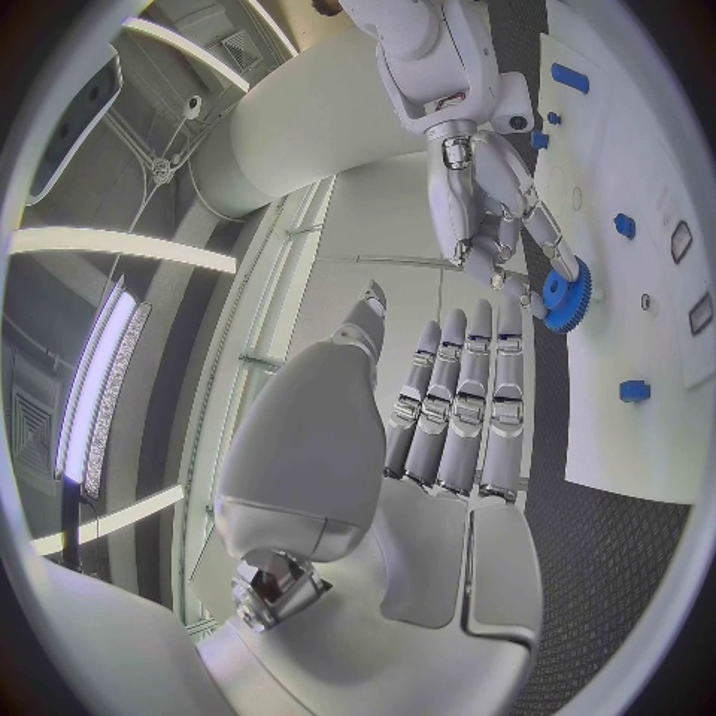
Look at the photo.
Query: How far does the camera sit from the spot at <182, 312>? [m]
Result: Roughly 1.42 m from the viewpoint.
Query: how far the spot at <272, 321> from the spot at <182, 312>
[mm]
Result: Roughly 895 mm.
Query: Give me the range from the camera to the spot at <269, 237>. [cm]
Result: Roughly 180 cm from the viewpoint.
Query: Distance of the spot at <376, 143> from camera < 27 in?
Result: Nope.
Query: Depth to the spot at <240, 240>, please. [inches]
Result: Depth: 68 in.
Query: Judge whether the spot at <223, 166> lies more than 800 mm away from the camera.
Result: Yep.
